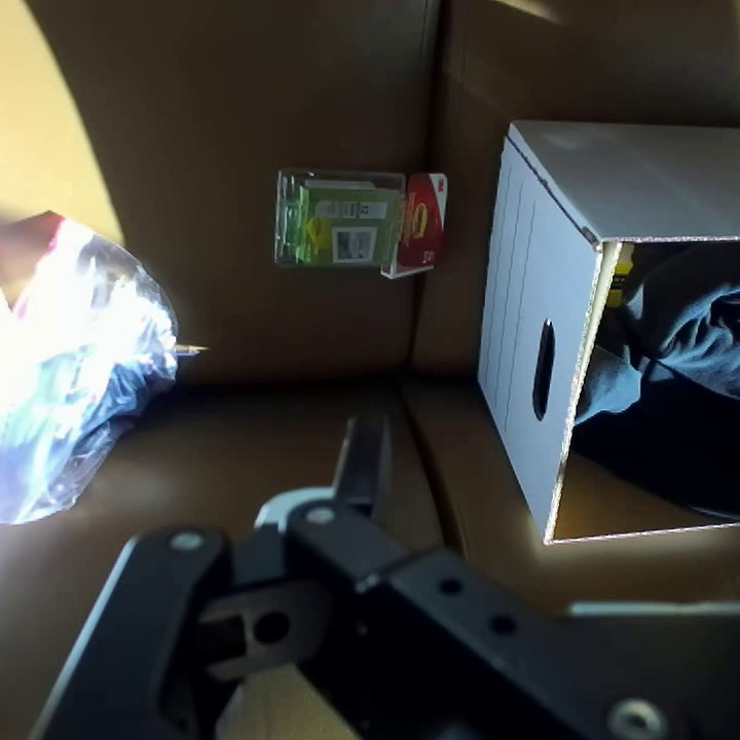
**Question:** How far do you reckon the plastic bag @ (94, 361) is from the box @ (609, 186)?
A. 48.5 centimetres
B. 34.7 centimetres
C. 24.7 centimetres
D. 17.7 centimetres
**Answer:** A.

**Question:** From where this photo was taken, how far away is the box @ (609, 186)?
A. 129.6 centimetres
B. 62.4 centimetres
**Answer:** B.

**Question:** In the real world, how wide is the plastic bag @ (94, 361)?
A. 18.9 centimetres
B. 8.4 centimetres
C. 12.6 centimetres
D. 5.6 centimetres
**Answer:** C.

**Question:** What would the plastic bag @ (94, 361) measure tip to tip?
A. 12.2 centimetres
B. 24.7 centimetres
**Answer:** B.

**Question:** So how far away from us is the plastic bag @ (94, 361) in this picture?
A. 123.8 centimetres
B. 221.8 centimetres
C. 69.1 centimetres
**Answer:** C.

